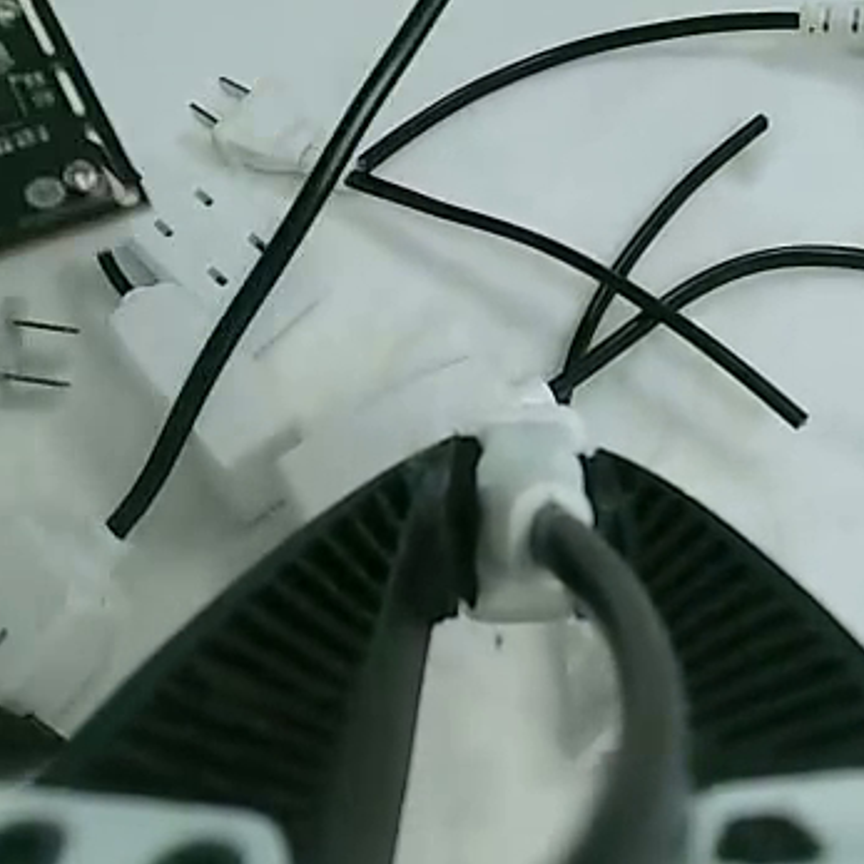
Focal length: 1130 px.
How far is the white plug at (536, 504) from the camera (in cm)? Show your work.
Real size ≈ 1.3 cm
Edge pixels: (479, 503), (591, 506)
Size in the image = √((591 - 479)² + (506 - 503)²) = 112 px
Depth = focal length · real size / size in the image = 1130 · 1.3 / 112 = 13.1 cm
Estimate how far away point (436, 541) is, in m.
0.121
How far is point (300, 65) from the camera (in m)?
0.327
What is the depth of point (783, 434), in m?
0.246
